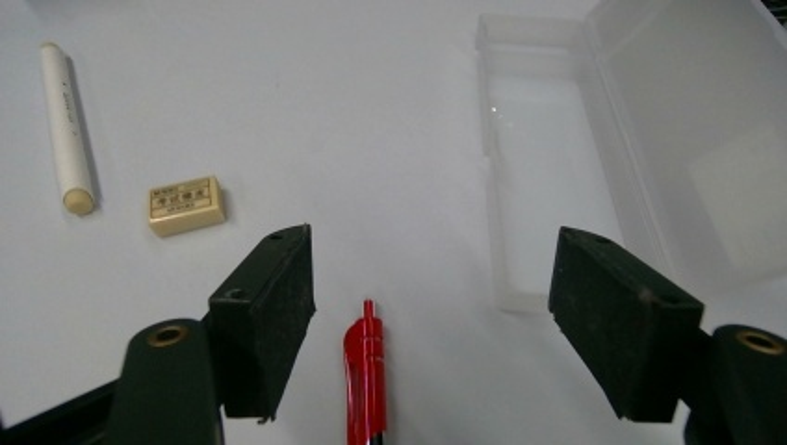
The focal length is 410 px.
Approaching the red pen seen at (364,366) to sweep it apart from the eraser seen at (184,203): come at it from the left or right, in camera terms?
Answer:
Left.
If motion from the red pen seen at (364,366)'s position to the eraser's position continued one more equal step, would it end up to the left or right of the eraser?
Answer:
Left.
